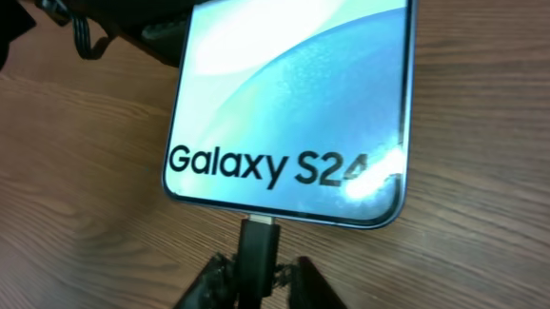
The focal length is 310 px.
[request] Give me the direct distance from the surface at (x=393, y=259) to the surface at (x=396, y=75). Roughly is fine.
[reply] 20 centimetres
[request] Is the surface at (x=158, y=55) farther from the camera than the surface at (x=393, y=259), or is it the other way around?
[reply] The surface at (x=393, y=259)
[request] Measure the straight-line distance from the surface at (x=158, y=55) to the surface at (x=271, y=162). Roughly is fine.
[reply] 11 centimetres
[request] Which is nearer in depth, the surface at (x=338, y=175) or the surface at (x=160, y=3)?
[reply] The surface at (x=338, y=175)
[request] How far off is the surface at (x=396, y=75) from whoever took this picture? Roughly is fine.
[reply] 8 centimetres
